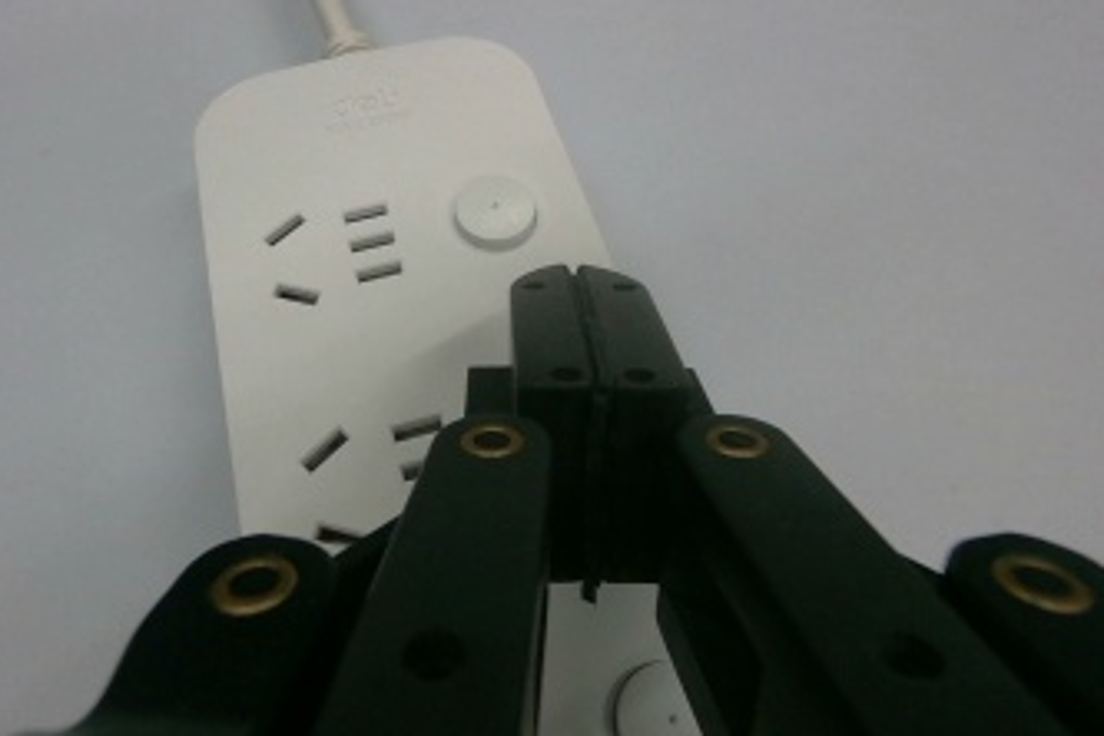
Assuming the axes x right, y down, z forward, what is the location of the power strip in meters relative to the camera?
-0.025, -0.027, 0.132

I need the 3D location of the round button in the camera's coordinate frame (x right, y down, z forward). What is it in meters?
-0.006, -0.027, 0.129

